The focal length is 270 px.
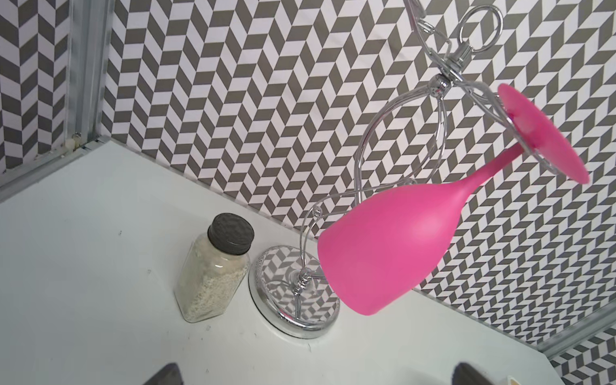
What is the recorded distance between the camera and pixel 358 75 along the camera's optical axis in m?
0.434

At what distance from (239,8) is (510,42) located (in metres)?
0.387

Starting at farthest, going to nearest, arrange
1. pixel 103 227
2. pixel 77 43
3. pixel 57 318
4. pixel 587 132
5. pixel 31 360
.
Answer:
1. pixel 587 132
2. pixel 77 43
3. pixel 103 227
4. pixel 57 318
5. pixel 31 360

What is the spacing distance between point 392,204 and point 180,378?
17.1 centimetres

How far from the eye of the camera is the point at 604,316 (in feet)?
2.236

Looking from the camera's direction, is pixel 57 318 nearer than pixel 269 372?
Yes

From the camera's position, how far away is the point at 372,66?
1.408ft

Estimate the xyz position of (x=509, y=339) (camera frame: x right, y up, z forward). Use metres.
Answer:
(0.504, -0.349, 0.672)

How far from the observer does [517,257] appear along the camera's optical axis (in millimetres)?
602

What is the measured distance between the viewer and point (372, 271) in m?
0.208

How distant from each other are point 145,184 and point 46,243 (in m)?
0.162

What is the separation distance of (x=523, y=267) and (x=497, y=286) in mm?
67

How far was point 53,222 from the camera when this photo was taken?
307mm

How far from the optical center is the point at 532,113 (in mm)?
149

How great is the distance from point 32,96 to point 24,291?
0.822 feet

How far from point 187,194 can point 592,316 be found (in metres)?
1.009

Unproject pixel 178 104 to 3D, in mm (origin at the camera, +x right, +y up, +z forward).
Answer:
(-211, 132, 447)

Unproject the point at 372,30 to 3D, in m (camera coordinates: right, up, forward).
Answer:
(0.092, 0.213, 0.408)

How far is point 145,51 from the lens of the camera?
41.1 cm

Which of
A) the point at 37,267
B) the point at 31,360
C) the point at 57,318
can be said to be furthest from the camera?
the point at 37,267

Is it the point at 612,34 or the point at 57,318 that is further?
the point at 612,34

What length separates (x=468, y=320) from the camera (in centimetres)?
64.6
